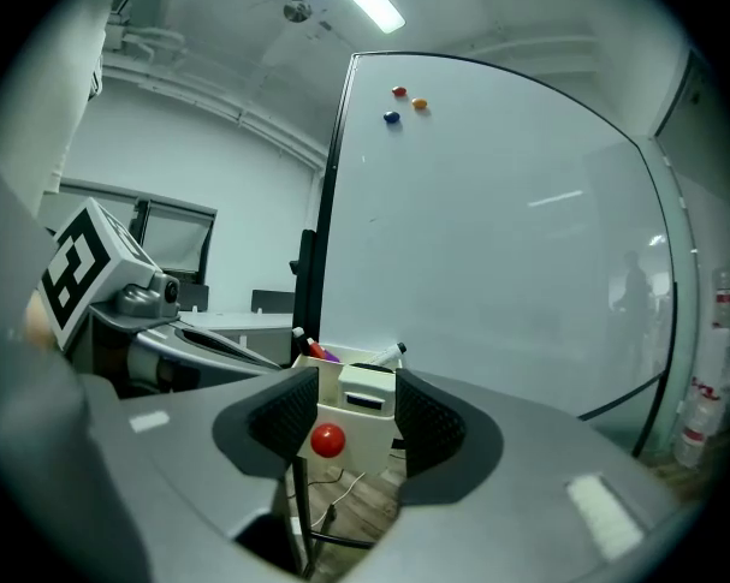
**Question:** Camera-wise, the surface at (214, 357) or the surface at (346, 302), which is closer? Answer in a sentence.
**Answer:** It's the surface at (214, 357).

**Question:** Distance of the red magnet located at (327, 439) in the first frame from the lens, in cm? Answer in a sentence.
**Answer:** The camera is 13.0 centimeters from the red magnet located at (327, 439) in the first frame.

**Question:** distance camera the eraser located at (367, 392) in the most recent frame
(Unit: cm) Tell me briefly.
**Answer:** 14.4 centimeters, roughly.

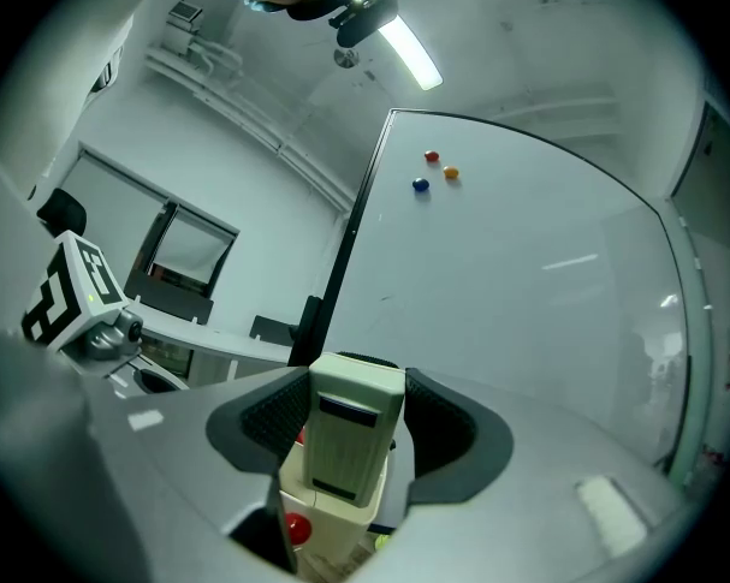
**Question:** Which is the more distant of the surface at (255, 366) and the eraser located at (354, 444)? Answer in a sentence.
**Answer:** The surface at (255, 366) is the farther one.

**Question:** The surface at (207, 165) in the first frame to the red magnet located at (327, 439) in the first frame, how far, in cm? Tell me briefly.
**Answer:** Somewhere around 254.2 centimeters.

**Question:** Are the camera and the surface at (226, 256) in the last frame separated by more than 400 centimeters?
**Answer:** No.

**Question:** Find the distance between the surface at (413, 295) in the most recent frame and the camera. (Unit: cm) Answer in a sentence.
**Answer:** It's roughly 23.3 centimeters from the lens.

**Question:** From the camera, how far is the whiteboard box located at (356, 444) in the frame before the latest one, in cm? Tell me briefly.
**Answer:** Approximately 14.0 centimeters.

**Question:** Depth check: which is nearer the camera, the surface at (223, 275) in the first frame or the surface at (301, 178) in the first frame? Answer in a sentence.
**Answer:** The closer one is the surface at (223, 275) in the first frame.

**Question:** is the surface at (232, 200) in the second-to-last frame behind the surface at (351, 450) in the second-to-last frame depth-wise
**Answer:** Yes.

